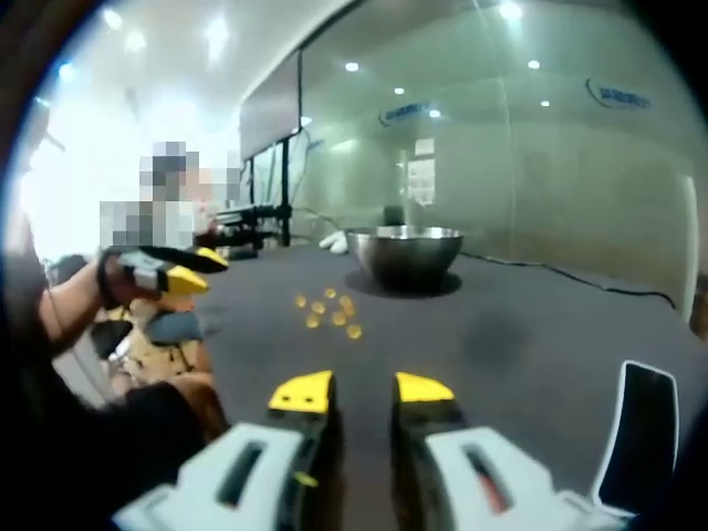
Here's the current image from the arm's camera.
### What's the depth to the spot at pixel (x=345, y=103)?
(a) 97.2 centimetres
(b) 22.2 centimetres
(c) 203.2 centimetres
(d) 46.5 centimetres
a

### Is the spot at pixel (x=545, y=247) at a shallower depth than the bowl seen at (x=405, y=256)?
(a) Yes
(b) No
b

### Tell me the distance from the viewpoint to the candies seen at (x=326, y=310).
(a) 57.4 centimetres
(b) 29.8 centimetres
b

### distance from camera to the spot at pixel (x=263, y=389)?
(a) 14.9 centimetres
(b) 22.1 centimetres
a

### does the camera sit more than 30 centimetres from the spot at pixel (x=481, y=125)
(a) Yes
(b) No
a

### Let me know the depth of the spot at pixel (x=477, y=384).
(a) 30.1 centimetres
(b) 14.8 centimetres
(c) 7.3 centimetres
b

